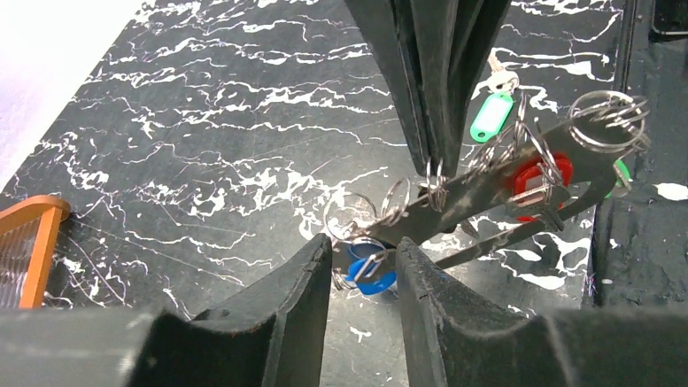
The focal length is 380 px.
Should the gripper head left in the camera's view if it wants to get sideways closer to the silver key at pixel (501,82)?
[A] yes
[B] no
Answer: B
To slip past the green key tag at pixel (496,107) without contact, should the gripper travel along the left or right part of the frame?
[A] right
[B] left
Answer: B
